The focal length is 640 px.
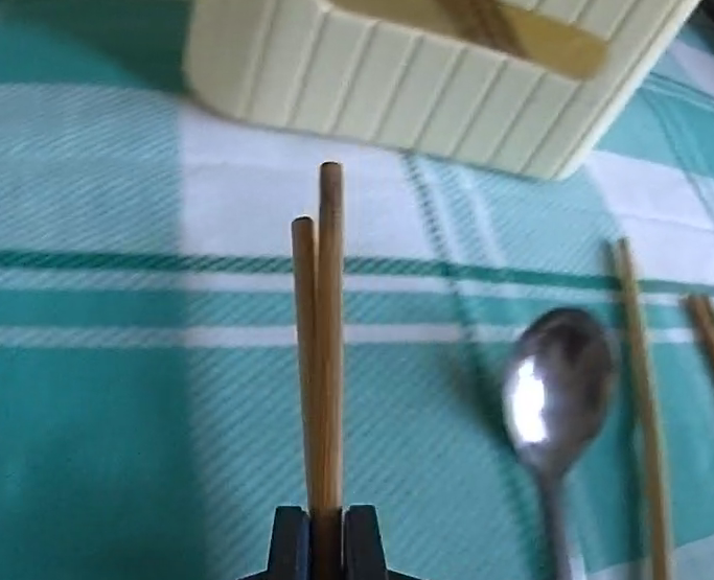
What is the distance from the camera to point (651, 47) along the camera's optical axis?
19.3cm

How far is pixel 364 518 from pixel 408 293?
89mm

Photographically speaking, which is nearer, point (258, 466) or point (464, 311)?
point (258, 466)

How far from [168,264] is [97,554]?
0.256 feet

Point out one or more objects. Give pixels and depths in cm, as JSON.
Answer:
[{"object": "metal spoon", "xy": [560, 381], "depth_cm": 16.4}, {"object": "cream ribbed utensil holder", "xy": [430, 16], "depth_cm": 18.1}, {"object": "single chopstick", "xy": [644, 423], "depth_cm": 18.6}]

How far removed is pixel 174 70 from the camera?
0.711 feet

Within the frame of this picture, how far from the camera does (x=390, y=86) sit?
7.93 inches

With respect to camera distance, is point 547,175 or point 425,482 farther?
point 547,175

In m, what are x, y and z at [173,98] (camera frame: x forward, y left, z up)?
(0.206, 0.061, 0.066)

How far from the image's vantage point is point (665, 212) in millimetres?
270

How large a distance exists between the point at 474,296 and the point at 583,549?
3.20 inches

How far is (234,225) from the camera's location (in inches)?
7.12

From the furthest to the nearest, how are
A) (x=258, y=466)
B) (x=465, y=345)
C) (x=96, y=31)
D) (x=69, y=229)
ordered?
(x=96, y=31), (x=465, y=345), (x=69, y=229), (x=258, y=466)

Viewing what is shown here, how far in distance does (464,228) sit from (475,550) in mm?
107

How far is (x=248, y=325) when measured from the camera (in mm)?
162

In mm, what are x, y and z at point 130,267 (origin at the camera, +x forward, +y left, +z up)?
(161, 59, 7)

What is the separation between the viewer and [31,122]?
0.181 metres

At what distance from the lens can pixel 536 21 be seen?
18.5 cm
